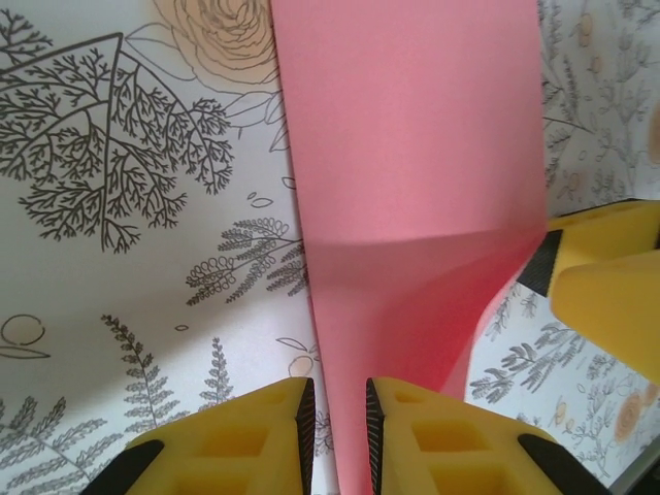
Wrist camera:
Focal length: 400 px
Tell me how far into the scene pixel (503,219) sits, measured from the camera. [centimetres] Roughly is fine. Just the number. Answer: 16
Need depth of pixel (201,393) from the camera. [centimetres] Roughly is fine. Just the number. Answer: 11
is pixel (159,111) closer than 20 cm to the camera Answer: yes
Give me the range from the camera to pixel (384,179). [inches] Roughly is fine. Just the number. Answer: 5
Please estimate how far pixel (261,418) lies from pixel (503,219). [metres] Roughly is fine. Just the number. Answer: 0.13
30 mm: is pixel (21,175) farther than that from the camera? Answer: yes
